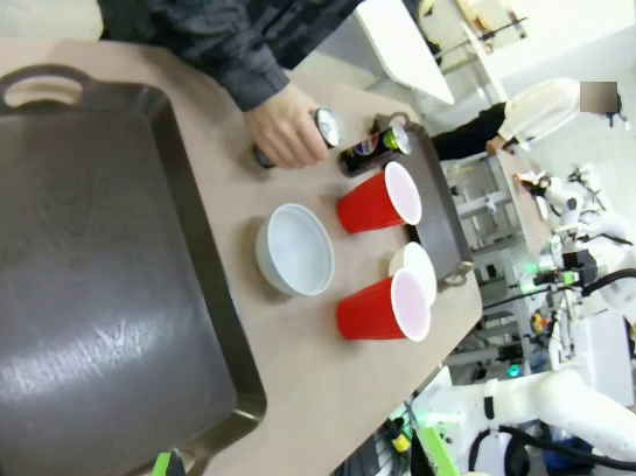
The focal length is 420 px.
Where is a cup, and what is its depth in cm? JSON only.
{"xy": [386, 201], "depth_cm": 56.9}
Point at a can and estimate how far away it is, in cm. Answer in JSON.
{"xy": [389, 142], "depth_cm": 64.3}
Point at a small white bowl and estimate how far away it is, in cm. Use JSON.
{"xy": [293, 244], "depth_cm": 55.8}
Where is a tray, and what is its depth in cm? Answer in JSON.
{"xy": [93, 343], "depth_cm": 36.5}
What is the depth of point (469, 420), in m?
0.988
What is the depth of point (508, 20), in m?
3.950
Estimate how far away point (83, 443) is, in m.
0.336
